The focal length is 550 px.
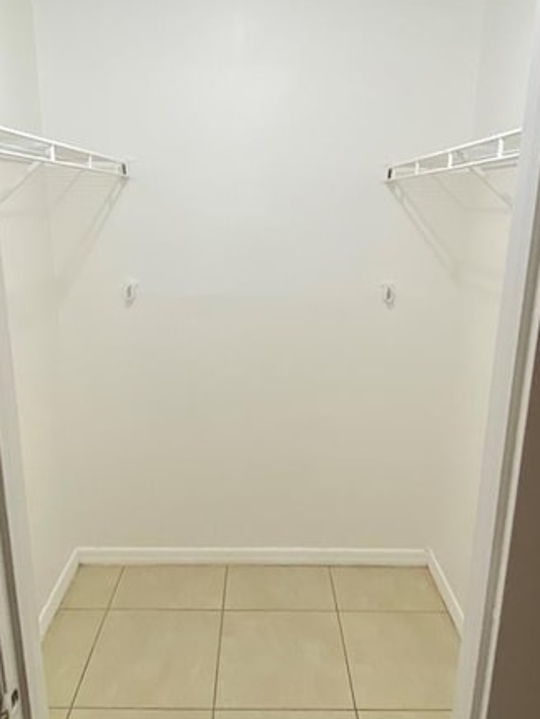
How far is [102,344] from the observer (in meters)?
2.25

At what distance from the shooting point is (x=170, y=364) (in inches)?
89.7

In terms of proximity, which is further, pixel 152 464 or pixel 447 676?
pixel 152 464

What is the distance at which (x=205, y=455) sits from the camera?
7.78ft

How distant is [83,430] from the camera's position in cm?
232

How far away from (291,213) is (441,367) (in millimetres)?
879

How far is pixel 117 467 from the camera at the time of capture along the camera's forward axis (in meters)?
2.37

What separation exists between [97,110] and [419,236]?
1318 mm

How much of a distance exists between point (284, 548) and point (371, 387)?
2.72 ft

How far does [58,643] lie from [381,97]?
2356 mm

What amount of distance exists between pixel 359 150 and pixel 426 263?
51 centimetres

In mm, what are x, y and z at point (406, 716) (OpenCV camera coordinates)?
(433, 1139, 1764)

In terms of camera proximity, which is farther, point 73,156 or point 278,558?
point 278,558

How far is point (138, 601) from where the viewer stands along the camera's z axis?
88.3 inches

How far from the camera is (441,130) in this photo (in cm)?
208

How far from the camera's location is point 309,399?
232cm

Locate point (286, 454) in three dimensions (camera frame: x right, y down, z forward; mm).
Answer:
(71, 409, 2374)

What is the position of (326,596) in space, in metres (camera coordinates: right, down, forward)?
(0.23, 0.99, 2.29)

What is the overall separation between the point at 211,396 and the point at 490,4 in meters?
1.78

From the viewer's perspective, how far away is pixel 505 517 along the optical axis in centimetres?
69
